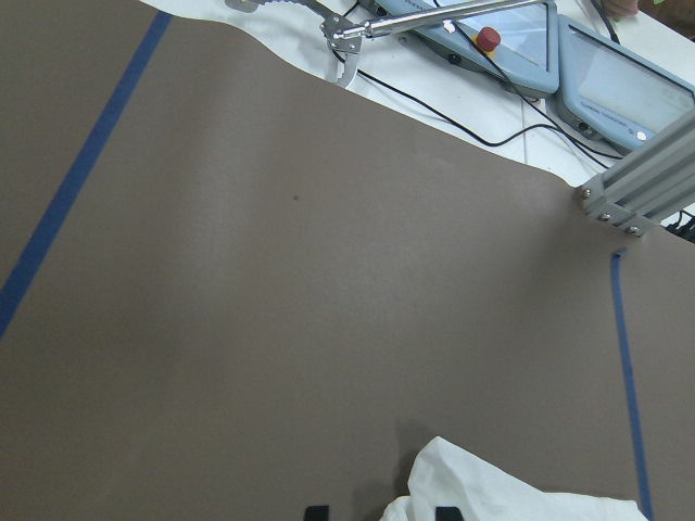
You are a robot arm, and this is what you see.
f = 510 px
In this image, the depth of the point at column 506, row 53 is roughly 65.3cm.
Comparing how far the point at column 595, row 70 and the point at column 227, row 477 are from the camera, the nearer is the point at column 227, row 477.
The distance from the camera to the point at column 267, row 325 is 28.1cm.
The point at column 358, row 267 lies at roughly 32.2cm from the camera.
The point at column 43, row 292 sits 24.2cm from the camera.
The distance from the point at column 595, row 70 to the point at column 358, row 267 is 61.4cm.
